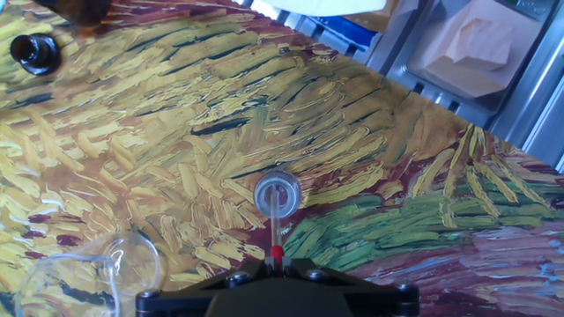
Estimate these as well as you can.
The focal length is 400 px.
What is the Euclidean distance between the spot at [508, 103] and the spot at [500, 184]?
1. 1.9 cm
2. 5.0 cm
3. 3.1 cm
4. 8.3 cm
Answer: 4. 8.3 cm
From the spot at [68, 249], how far is the spot at [342, 106]?
1. 33.0 cm
2. 57.6 cm
3. 100.5 cm
Answer: 1. 33.0 cm
Looking at this photo, what's the depth of the spot at [77, 210]?
1. 12.3 cm
2. 18.6 cm
3. 42.9 cm
4. 28.3 cm
Answer: 3. 42.9 cm
Find the distance between the spot at [126, 158] and the spot at [77, 210].
1. 12.7 cm
2. 7.8 cm
3. 4.8 cm
Answer: 2. 7.8 cm
What's the camera's distance to the spot at [68, 249]?
1. 22.0 cm
2. 42.9 cm
Answer: 2. 42.9 cm
How far away from the viewer does the spot at [105, 294] sit?
1. 42.7 cm
2. 11.8 cm
3. 22.5 cm
4. 6.2 cm
Answer: 1. 42.7 cm
How far away does the spot at [342, 106] sit from the point where this was shot?
1. 57.9 cm
2. 41.3 cm
Answer: 2. 41.3 cm
